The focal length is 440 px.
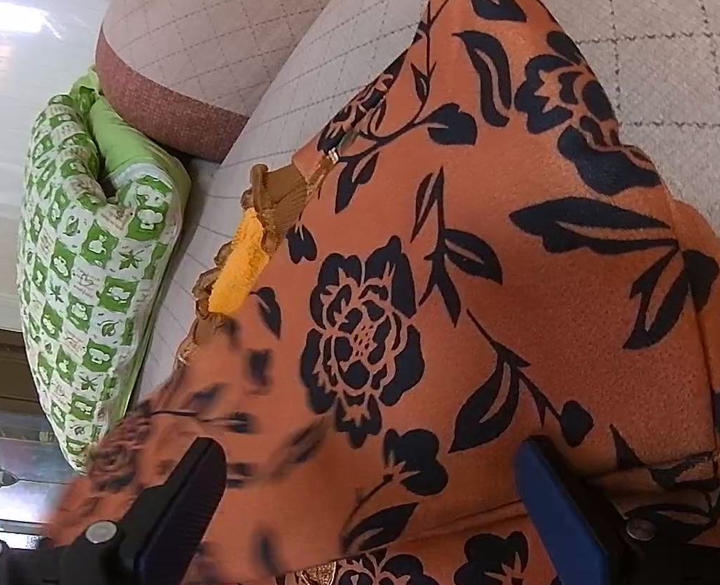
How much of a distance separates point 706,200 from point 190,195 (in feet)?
1.625

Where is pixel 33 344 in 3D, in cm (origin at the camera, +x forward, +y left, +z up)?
(46.9, 44.3, -6.2)

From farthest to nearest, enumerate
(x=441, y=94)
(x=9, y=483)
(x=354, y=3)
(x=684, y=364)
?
(x=9, y=483), (x=354, y=3), (x=441, y=94), (x=684, y=364)

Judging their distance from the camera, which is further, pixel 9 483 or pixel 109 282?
pixel 9 483

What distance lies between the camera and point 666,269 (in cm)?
7.3

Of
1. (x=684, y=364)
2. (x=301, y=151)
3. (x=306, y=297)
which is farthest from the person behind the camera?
(x=301, y=151)

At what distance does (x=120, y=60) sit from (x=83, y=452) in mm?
527

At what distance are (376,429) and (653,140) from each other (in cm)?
12.2

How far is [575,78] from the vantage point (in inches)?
3.70

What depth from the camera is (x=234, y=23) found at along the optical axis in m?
0.343

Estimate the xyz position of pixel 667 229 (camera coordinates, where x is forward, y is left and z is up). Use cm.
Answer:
(7.4, -6.3, 1.4)

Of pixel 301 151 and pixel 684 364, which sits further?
pixel 301 151

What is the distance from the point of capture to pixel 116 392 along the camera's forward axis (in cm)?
48.4

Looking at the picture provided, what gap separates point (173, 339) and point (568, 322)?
0.409 meters

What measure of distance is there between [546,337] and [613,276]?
22 millimetres

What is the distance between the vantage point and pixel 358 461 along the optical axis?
0.137 m

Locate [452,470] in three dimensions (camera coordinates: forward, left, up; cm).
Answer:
(11.1, -2.5, -4.9)

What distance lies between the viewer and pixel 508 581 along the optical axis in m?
0.100

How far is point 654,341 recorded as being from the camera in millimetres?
73

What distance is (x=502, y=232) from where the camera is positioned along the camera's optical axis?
4.18 inches

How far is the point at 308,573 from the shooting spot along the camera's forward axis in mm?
171

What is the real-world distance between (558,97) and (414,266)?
0.066 meters

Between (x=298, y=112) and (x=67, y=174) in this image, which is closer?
(x=298, y=112)
